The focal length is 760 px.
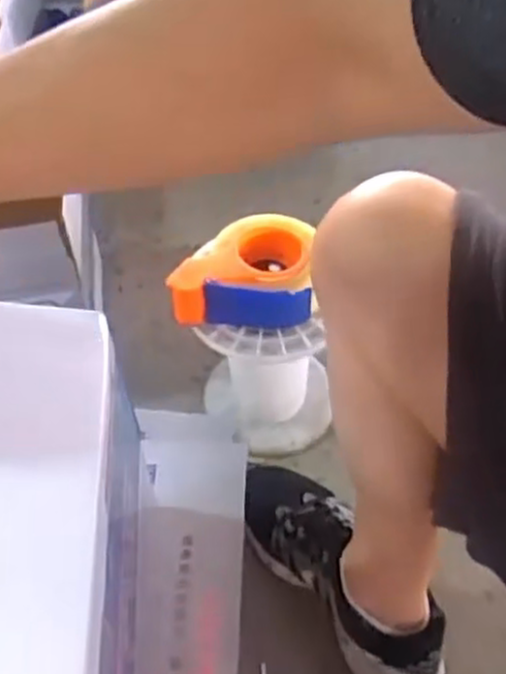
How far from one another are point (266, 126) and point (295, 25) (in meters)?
0.050

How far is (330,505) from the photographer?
0.866 metres

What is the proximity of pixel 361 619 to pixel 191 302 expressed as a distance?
0.351 meters

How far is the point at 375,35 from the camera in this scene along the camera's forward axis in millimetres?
313

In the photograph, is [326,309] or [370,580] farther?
[370,580]

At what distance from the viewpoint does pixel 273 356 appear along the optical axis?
2.604 ft

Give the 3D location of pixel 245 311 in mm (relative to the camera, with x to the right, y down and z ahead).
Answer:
(-8, -28, 801)

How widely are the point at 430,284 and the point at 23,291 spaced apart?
547 millimetres

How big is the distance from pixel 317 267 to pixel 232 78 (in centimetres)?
21.5

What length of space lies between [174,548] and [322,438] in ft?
1.098

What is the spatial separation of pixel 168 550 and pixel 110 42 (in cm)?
48.5

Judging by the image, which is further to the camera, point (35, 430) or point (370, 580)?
point (370, 580)

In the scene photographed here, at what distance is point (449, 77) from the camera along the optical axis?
29.3cm

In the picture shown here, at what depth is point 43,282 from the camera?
90.1 cm

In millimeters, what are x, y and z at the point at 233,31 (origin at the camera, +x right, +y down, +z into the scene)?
(-9, -136, 329)

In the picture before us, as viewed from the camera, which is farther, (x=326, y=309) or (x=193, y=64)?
(x=326, y=309)

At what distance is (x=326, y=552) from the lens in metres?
0.782

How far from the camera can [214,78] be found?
339mm

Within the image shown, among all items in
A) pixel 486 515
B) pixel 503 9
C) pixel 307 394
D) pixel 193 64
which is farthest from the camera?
pixel 307 394

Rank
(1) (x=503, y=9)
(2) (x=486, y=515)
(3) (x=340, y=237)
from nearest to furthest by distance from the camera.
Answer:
(1) (x=503, y=9) → (3) (x=340, y=237) → (2) (x=486, y=515)

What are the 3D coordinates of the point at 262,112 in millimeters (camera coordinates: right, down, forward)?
(4, -105, 350)

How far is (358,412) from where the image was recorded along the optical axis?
1.965 feet

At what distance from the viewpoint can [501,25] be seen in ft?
0.893
